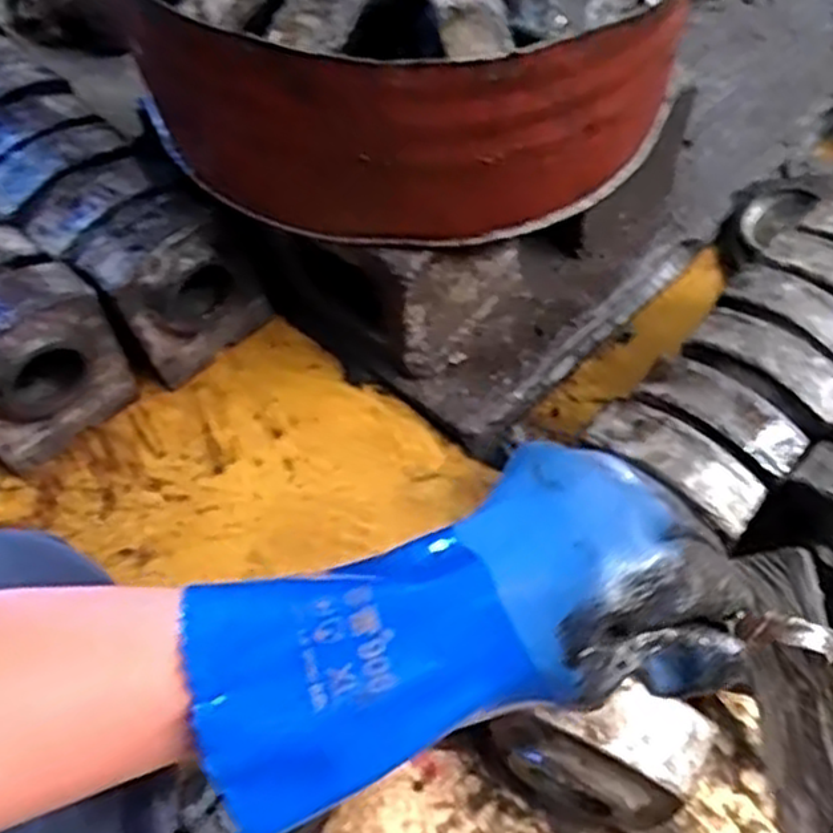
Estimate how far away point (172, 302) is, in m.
0.881
